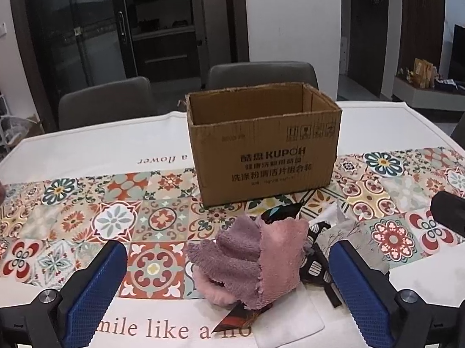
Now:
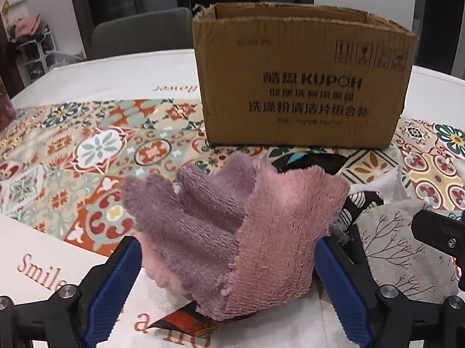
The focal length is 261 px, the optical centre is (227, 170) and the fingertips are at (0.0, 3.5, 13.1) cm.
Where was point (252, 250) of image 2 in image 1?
[268, 267]
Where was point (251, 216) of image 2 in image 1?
[264, 251]
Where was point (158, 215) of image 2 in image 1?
[215, 261]
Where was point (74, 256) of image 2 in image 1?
[133, 305]
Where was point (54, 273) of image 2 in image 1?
[122, 322]
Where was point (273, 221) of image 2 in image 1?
[274, 251]
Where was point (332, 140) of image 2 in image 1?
[289, 188]
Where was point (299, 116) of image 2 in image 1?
[266, 178]
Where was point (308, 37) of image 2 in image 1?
[268, 128]
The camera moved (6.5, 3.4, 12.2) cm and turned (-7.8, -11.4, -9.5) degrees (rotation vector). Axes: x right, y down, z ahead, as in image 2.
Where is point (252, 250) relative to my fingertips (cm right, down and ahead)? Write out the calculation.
Match in image 1: (268, 267)
Lens distortion: small
Without the rotation = (268, 267) rotated by (7.8, 11.4, 9.5) degrees = (306, 241)
Shift in x = 306 - 252 = 54 px
Pixels from centre = 306 - 227 = 79 px
Depth = (focal length * move right - pixels from centre * move ahead) / shift = (261 * 6.5 - 79 * 12.2) / 54 = (1696.5 - 963.8) / 54 = 732.7 / 54 = 13.6 cm
Right of the camera ≈ 1.4 cm
Down from the camera ≈ 4.3 cm
From the fingertips = (right, down, depth) - fingertips = (1.4, 4.3, 13.6) - (0.0, 3.5, 13.1) = (1.4, 0.8, 0.5) cm
Between the fingers? yes
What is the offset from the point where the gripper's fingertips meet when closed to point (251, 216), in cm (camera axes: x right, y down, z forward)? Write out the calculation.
Match in image 1: (264, 251)
Lens distortion: small
Without the rotation = (264, 251) rotated by (7.8, 11.4, 9.5) degrees = (305, 225)
Shift in x = 305 - 251 = 54 px
Pixels from centre = 305 - 227 = 78 px
Depth = (focal length * move right - pixels from centre * move ahead) / shift = (261 * 6.5 - 78 * 12.2) / 54 = (1696.5 - 951.6) / 54 = 744.9 / 54 = 13.8 cm
Right of the camera = (x - centre x) * depth / focal length = (251 - 227) * 13.8 / 261 = 1.3 cm
Down from the camera = (y - centre y) * depth / focal length = (216 - 170) * 13.8 / 261 = 2.4 cm
From the fingertips = (right, down, depth) - fingertips = (1.3, 2.4, 13.8) - (0.0, 3.5, 13.1) = (1.3, -1.1, 0.7) cm
Between the fingers? maybe
